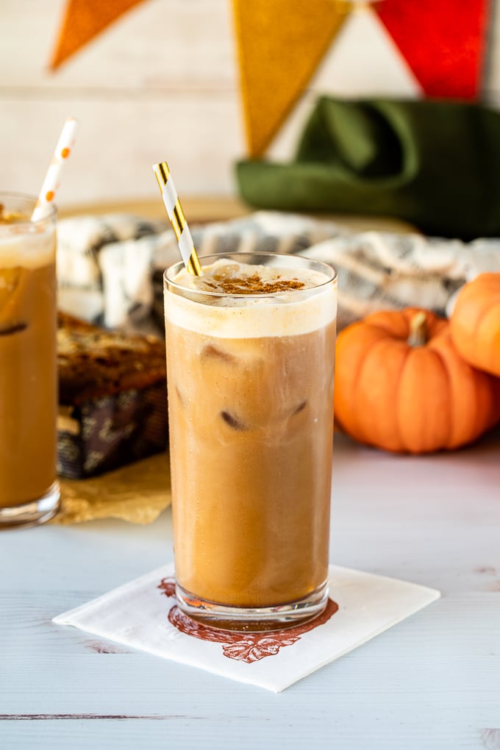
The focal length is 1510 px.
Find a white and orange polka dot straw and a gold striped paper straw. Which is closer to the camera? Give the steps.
White and orange polka dot straw: at (55, 170), depth ≈ 73.0 cm
Gold striped paper straw: at (177, 218), depth ≈ 61.9 cm
Compare the depths: 61.9 < 73.0
Closer: gold striped paper straw
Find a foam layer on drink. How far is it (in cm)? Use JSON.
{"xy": [252, 301], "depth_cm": 60.8}
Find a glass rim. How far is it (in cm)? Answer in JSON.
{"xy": [252, 295], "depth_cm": 61.0}
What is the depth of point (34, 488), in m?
0.762
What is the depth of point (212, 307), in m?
0.608
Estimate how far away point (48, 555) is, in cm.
71.7
